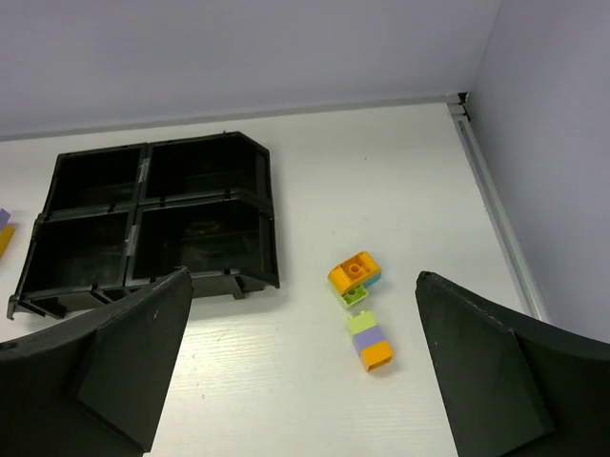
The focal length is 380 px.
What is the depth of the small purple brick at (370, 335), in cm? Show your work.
True size ≈ 3.5 cm
Edge pixels: (354, 345), (381, 330)
Apparent size = √((381 - 354)² + (345 - 330)²) = 31 px
Depth = focal length × true size / apparent size = 380 × 3.5 / 31 = 42.9 cm
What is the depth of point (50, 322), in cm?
50.7
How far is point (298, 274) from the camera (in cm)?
51.7
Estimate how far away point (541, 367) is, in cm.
7.0
